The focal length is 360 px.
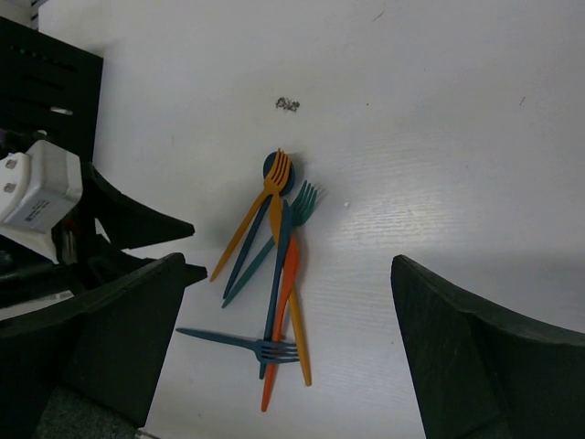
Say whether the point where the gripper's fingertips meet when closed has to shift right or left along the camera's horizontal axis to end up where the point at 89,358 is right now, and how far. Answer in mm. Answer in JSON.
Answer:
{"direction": "left", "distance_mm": 44}

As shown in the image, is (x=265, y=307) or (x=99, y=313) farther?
(x=265, y=307)

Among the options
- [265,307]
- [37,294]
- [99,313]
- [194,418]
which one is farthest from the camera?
[194,418]

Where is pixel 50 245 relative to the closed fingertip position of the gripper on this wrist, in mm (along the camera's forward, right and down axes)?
(82, -157, 0)

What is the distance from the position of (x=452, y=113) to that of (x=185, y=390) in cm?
42.0

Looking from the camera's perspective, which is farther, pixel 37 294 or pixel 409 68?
pixel 409 68

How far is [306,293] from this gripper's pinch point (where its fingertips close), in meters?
0.204

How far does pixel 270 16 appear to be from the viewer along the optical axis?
37.8cm

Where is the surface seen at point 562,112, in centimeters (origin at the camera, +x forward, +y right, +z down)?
(24.3, 18.0, -7.1)

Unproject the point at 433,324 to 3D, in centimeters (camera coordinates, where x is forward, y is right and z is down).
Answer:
(10.1, 3.8, 3.0)

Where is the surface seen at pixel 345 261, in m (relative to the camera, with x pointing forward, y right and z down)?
(0.325, 0.041, 0.040)

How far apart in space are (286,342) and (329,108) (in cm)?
23.1

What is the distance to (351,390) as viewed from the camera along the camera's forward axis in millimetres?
319

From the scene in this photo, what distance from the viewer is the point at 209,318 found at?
0.412 meters

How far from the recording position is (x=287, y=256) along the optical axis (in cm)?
34.2

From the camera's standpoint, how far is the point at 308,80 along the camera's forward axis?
1.150 feet

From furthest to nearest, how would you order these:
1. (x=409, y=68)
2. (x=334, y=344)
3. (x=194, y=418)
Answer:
(x=194, y=418) → (x=334, y=344) → (x=409, y=68)

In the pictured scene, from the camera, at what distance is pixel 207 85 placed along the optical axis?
1.392ft

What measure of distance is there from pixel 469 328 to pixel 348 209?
24.8cm

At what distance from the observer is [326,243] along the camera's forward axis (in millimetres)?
336

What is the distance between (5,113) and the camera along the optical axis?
45.1cm

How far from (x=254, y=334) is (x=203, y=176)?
0.619 ft

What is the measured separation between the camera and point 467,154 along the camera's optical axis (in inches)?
10.80

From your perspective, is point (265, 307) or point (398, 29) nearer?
point (398, 29)

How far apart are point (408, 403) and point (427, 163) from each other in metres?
0.198

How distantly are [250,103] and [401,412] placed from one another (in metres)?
0.330

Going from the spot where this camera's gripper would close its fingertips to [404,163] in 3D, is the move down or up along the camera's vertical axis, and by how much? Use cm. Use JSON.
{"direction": "up", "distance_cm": 6.4}
